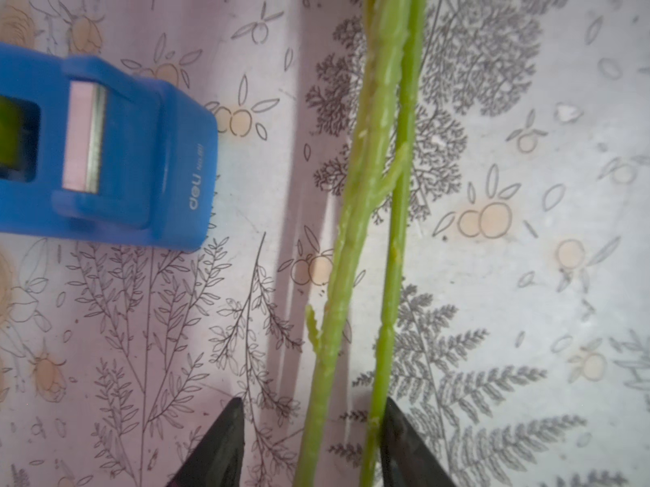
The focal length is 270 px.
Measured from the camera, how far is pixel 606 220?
85 millimetres

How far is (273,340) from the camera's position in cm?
9.9

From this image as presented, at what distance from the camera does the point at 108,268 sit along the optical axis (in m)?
0.110

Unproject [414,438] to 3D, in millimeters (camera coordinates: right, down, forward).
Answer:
(23, 48, 71)

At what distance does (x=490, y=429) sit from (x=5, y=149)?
167 mm

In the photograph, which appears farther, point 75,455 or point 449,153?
point 75,455

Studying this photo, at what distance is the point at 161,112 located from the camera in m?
0.081

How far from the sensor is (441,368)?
0.297 ft

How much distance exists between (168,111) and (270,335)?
3.00 inches

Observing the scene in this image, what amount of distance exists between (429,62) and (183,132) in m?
0.082

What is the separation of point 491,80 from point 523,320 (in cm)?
7.2

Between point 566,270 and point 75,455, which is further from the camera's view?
point 75,455

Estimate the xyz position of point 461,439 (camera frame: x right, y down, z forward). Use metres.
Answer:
(0.045, 0.061, 0.090)

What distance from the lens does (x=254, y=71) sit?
10.0cm

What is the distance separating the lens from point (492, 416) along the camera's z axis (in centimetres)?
8.9

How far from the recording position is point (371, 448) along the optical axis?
9.1 centimetres

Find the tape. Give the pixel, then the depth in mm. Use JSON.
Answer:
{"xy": [137, 148], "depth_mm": 75}
